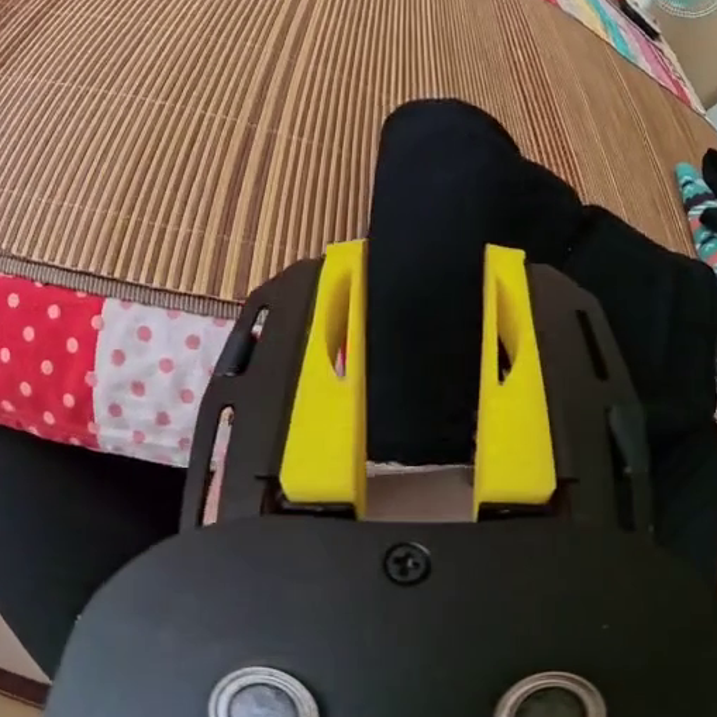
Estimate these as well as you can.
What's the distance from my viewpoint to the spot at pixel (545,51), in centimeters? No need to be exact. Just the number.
54
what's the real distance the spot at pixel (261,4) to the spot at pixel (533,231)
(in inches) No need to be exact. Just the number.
15
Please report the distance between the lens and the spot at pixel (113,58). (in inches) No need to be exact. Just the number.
10
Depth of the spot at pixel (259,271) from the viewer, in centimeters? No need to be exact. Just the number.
27
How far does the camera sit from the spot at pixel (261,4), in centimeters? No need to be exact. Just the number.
32
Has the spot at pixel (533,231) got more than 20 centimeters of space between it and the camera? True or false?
true
